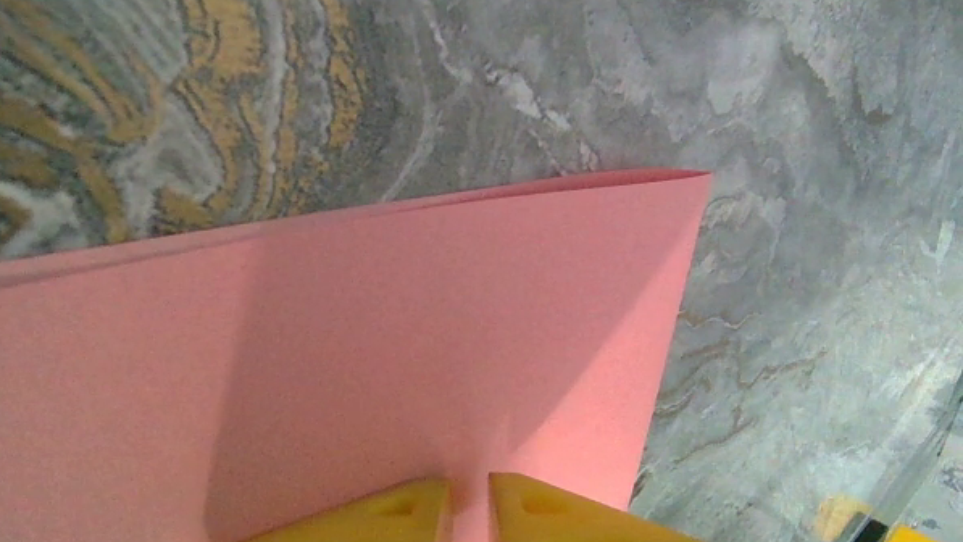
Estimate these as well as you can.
To line the hand up with the sheet near (x=333, y=350), how far left or right, and how far up or down? Reply in plain English.
The gripper is lined up with the sheet near (x=333, y=350) once it moves 0.014 metres left and 0.034 metres up.

What's the range from the camera to the sheet near (x=333, y=350)? Reply in plain English.
The camera is separated from the sheet near (x=333, y=350) by 0.069 metres.

